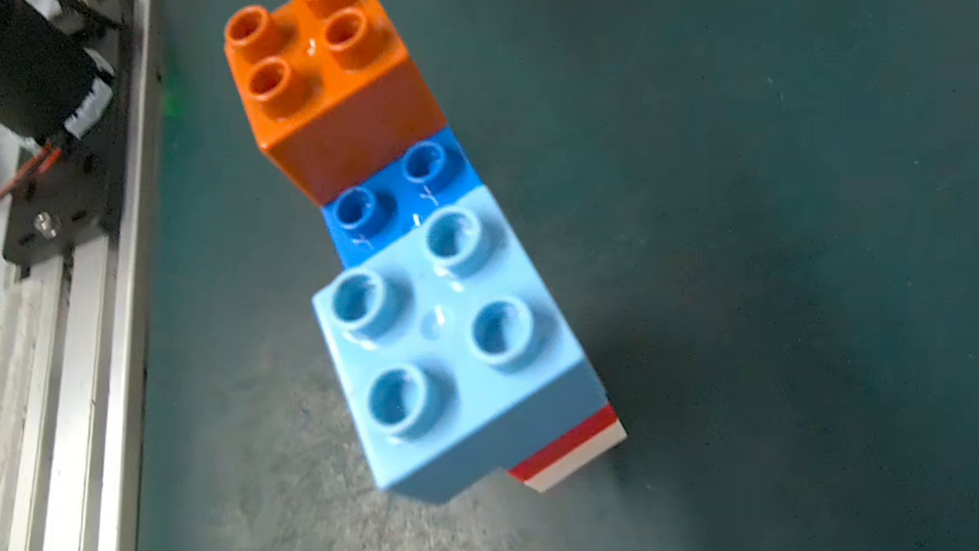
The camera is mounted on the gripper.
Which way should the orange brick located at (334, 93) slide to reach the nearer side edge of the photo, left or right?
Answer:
left
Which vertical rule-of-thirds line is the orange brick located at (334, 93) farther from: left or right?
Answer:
right
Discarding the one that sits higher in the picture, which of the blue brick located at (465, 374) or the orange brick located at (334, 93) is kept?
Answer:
the blue brick
